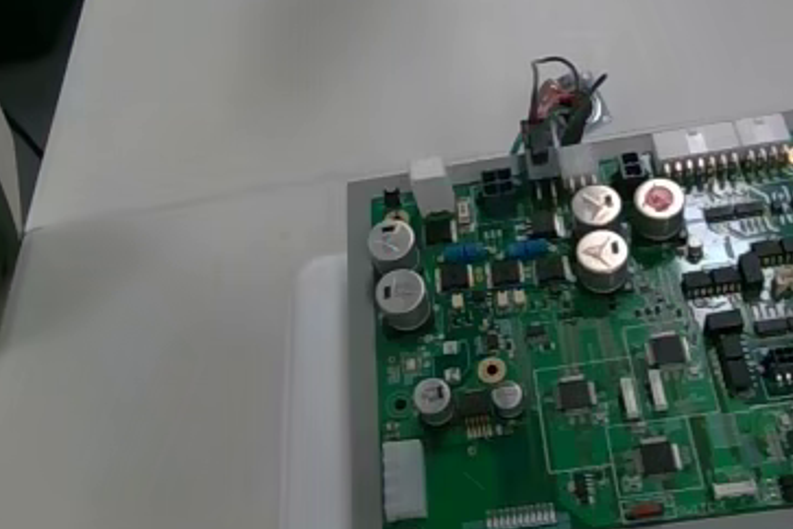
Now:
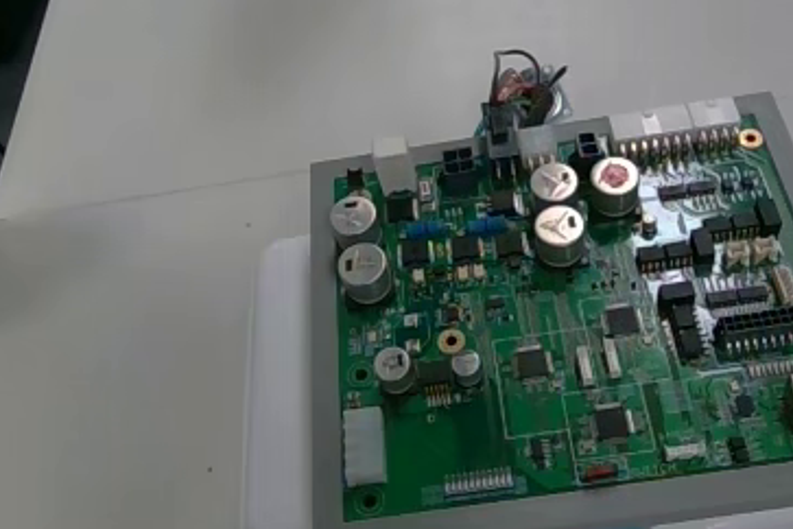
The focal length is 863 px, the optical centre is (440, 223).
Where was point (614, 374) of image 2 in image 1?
[660, 407]
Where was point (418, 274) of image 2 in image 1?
[457, 299]
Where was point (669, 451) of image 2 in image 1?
[717, 489]
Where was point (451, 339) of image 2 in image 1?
[491, 369]
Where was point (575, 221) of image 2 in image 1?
[618, 247]
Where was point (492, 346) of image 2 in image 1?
[534, 376]
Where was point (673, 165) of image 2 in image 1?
[720, 184]
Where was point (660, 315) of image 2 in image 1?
[707, 345]
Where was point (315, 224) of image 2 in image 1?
[352, 248]
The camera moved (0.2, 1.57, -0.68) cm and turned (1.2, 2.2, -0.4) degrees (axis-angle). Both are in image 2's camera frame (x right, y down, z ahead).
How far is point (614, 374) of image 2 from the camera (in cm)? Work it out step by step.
Match in image 1: (660, 407)
Lens distortion: small
Without the rotation = (660, 407) rotated by (-1.2, -2.2, 0.4) degrees = (625, 426)
Disparity in y = 426 - 374 = 52 px
Pixels from centre = 426 - 223 = 203 px
Depth = (focal length * move down - pixels from centre * move ahead) / disparity = (863 * 1.57 - 203 * (-0.68)) / 52 = (1354.91 - (-138.04)) / 52 = 1492.95 / 52 = 28.7 cm
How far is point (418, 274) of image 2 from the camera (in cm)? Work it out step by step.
Match in image 1: (457, 299)
Lens distortion: small
Without the rotation = (457, 299) rotated by (-1.2, -2.2, 0.4) degrees = (423, 317)
Disparity in y = 317 - 274 = 43 px
Pixels from centre = 317 - 223 = 94 px
Depth = (focal length * move down - pixels from centre * move ahead) / disparity = (863 * 1.57 - 94 * (-0.68)) / 43 = (1354.91 - (-63.92)) / 43 = 1418.83 / 43 = 33.0 cm
